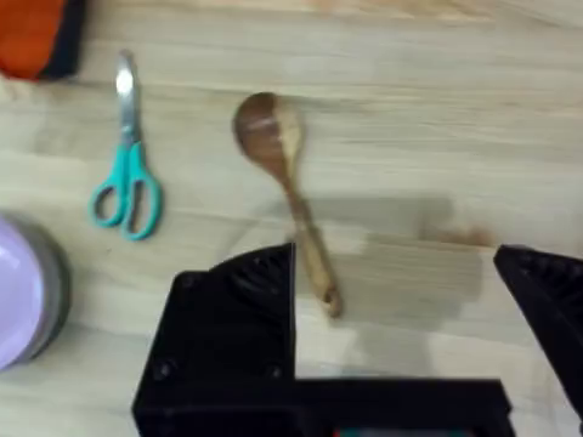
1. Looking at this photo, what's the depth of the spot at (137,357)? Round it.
0.48 m
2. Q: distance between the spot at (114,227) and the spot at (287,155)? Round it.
0.21 m
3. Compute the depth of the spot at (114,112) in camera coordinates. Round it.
0.50 m
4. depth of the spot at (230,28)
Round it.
0.49 m
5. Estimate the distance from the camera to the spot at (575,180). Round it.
0.43 m
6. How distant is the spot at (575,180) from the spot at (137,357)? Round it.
0.48 m
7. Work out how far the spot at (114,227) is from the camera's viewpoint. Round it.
0.49 m
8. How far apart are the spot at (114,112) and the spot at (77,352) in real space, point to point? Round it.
0.27 m
